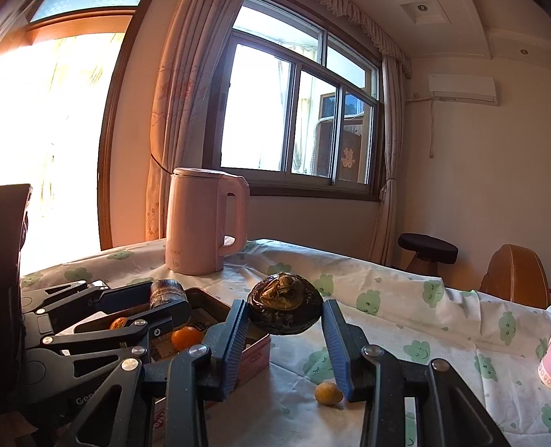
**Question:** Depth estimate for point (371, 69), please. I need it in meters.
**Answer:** 2.018

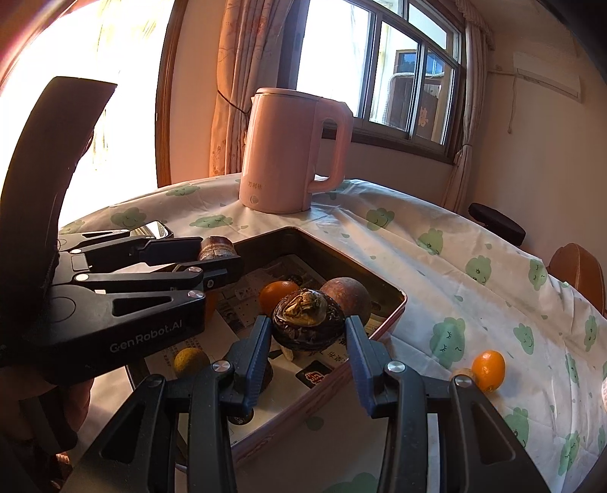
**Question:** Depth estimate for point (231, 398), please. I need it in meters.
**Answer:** 0.065

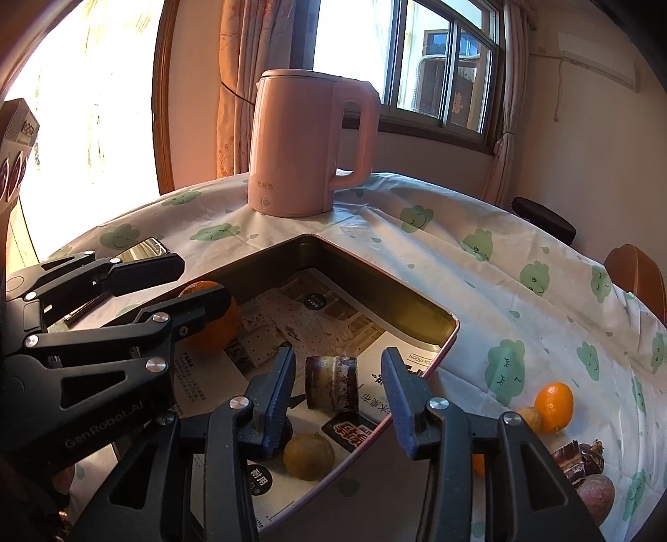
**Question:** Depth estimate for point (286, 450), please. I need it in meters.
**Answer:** 0.108

